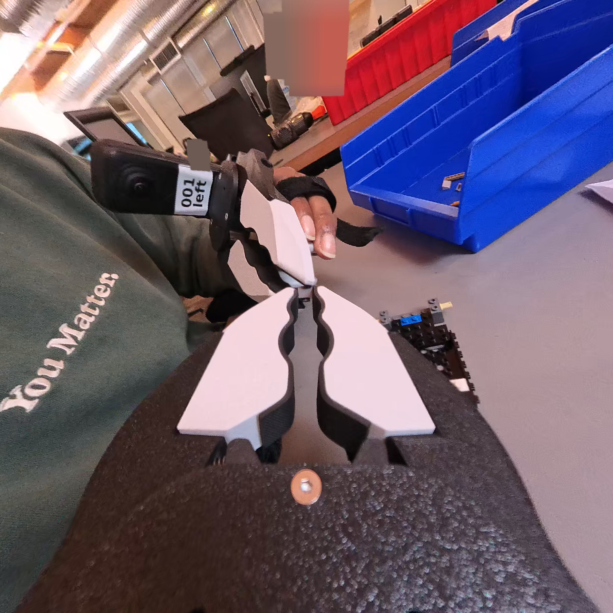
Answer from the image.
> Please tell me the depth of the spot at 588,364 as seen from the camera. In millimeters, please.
144mm
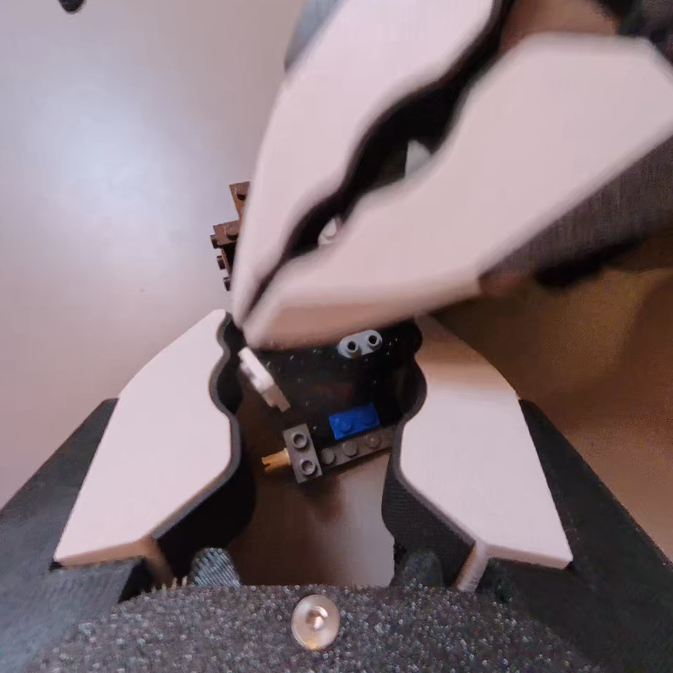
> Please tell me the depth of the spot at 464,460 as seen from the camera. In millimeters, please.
76mm
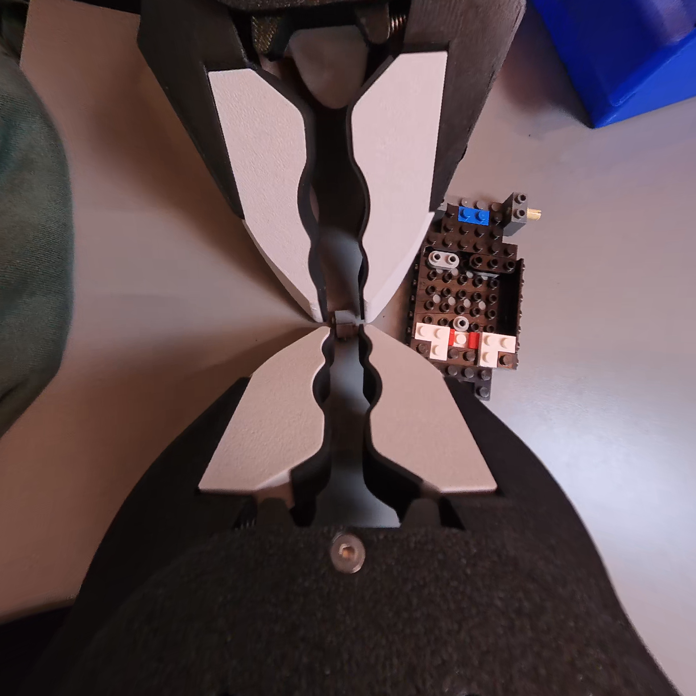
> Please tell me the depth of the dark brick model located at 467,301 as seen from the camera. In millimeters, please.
152mm
